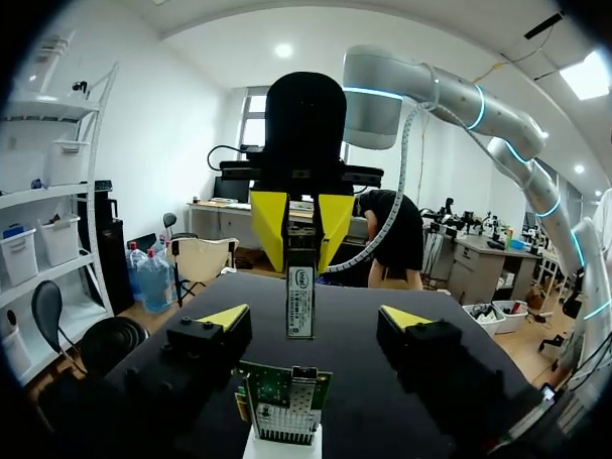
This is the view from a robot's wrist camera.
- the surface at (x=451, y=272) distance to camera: 5.6 feet
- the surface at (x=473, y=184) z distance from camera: 8.2 feet
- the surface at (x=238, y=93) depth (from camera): 9.4 feet
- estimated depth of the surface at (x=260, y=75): 7.7 feet
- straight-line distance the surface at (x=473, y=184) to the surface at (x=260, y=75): 11.7 feet
